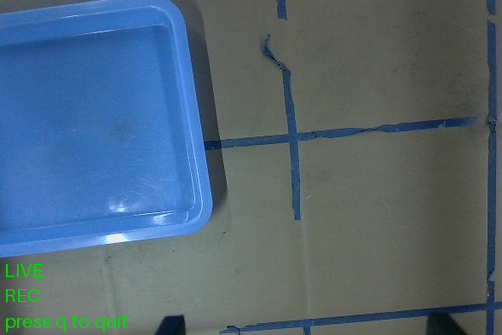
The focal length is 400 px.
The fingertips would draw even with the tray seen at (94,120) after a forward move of 31.6 cm.
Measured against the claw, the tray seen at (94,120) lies left.
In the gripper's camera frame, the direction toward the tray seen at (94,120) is up.
